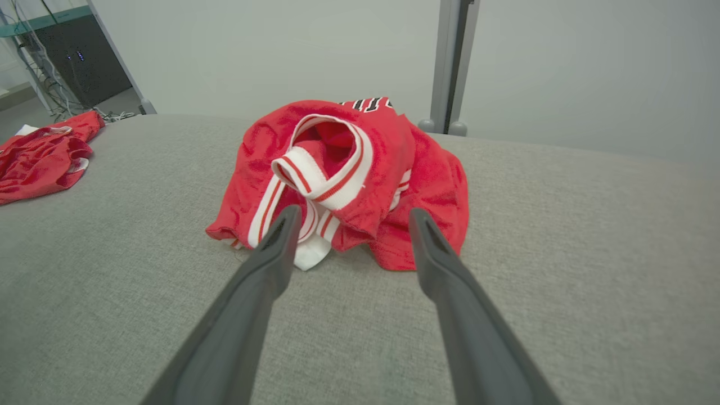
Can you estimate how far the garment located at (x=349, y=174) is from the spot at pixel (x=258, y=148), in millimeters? 105 mm
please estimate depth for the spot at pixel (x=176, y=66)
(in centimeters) 79.9 cm
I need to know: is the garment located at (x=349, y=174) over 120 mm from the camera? yep
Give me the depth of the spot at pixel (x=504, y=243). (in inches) 8.2 in
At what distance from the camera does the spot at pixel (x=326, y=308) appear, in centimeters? 18.0 cm
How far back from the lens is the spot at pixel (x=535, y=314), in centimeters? 16.7 cm
